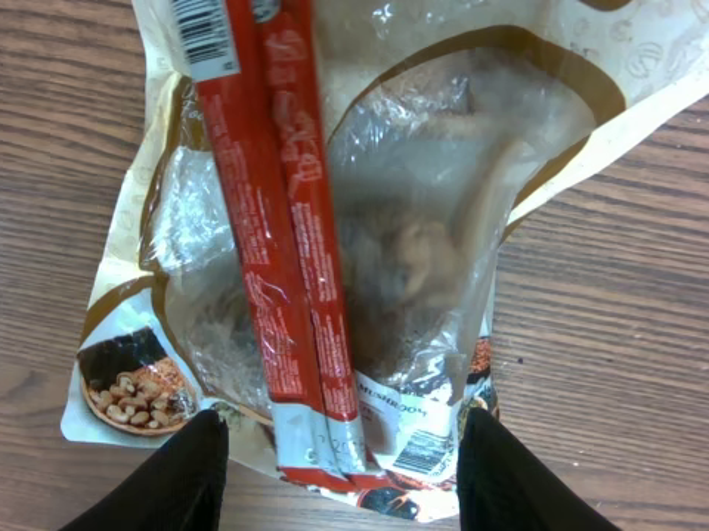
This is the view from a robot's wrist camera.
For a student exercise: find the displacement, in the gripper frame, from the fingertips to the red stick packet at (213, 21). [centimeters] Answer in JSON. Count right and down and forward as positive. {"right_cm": -2.2, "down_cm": -7.4, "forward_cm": 3.0}
